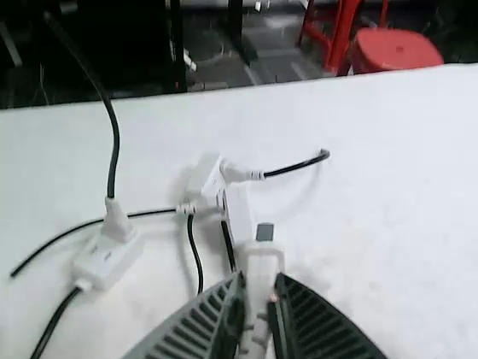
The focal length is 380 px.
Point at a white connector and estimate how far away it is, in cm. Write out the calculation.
Pixel: (114, 247)
Edge pixels: (92, 285), (127, 217)
Size in the image = √((127 - 92)² + (285 - 217)²) = 76 px
True size ≈ 5.5 cm
Depth = focal length · true size / size in the image = 380 · 5.5 / 76 = 27.5 cm
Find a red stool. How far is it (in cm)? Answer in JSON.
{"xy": [335, 46], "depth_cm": 177.2}
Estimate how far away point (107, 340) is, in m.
0.260
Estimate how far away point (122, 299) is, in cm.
27.9
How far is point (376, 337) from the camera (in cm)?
27.9
